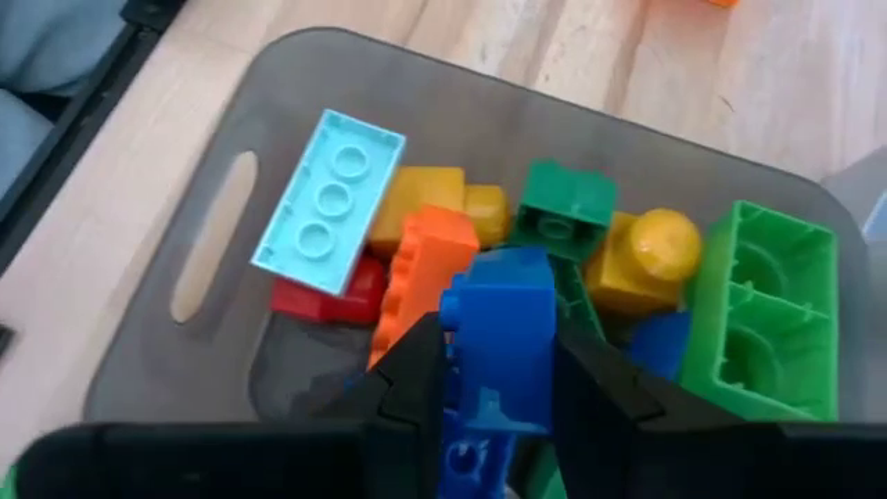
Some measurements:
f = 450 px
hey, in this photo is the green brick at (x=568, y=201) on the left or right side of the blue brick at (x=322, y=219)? right
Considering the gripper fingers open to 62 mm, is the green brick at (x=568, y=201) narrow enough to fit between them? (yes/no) yes
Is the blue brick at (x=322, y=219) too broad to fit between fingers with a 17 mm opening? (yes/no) yes
